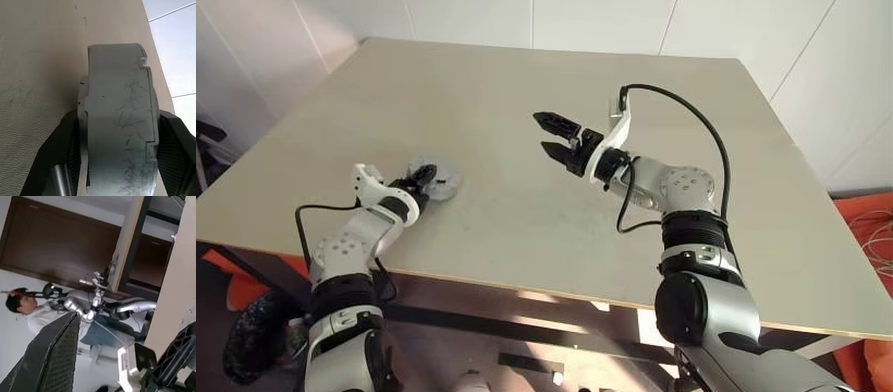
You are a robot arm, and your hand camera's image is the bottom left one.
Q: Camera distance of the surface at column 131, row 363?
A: 32.7 centimetres
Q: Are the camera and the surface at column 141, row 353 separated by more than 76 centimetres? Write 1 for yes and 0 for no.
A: 0
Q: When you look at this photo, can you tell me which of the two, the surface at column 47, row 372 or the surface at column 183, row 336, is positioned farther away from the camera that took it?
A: The surface at column 183, row 336
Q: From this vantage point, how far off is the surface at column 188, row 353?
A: 28.8 centimetres
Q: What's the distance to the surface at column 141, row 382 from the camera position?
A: 31.1 centimetres
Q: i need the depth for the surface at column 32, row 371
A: 7.7 centimetres
